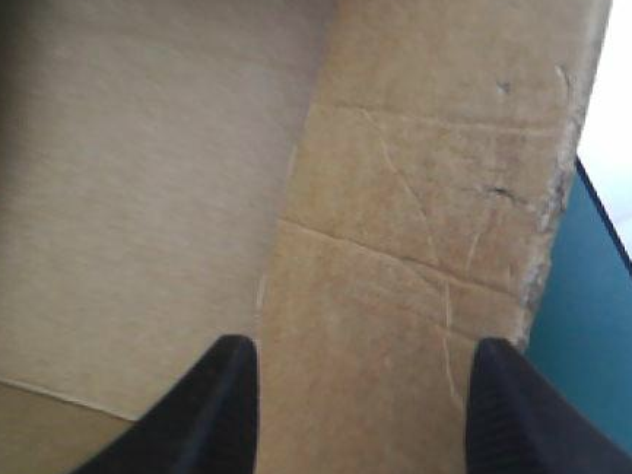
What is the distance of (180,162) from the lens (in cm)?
29.0

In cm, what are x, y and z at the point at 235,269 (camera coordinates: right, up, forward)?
(-3.1, -1.2, 28.6)

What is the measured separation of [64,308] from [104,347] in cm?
2.4

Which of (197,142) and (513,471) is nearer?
(513,471)

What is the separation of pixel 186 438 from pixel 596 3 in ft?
0.39

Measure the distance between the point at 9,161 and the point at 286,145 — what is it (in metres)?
0.12

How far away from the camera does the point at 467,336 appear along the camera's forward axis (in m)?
0.16

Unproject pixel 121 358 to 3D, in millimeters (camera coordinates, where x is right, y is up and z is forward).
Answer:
(-77, -48, 296)

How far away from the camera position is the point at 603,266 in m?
0.25

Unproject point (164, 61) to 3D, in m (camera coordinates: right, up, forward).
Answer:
(-0.061, 0.070, 0.289)

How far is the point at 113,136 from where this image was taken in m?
0.30

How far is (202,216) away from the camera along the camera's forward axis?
0.29 meters

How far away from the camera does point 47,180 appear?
0.30 metres

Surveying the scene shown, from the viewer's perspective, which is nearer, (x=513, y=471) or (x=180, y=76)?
(x=513, y=471)

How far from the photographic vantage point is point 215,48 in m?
0.28

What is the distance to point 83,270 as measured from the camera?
0.992ft

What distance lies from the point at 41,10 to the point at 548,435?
283 millimetres

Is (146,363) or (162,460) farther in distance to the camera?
(146,363)

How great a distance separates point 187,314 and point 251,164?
65 millimetres

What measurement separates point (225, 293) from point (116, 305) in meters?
0.05

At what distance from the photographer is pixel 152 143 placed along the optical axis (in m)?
0.29
